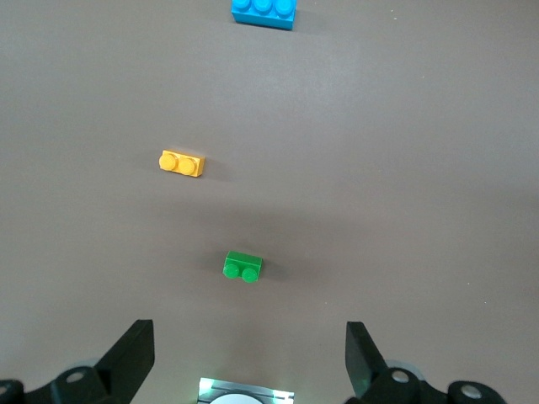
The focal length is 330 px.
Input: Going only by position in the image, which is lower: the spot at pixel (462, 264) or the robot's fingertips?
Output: the robot's fingertips
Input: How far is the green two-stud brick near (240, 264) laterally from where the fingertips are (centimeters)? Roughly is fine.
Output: 5 left
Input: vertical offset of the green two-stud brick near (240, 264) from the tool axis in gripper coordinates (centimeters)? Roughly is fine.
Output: 7 down
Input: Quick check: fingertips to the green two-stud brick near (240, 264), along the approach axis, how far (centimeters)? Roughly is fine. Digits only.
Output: 40
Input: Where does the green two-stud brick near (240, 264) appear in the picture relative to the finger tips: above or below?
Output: above
